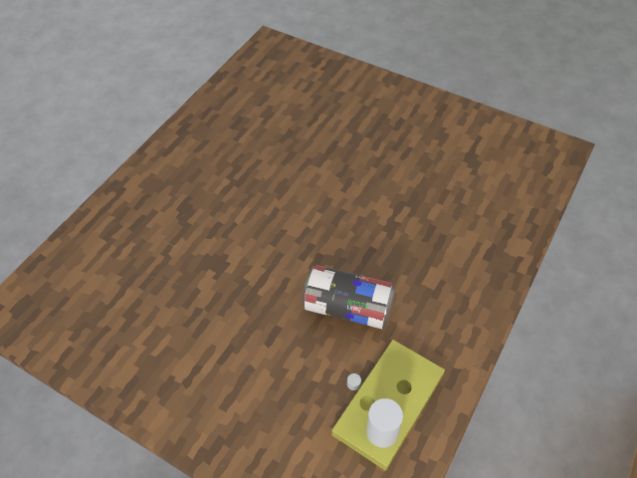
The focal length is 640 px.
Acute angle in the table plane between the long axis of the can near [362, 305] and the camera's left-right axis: 16 degrees
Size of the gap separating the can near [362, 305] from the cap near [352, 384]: 3 in
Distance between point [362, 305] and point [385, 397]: 5 in
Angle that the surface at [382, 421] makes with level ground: 0 degrees
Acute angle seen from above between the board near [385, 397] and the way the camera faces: 35 degrees
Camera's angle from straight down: 36 degrees
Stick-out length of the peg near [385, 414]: 2 in
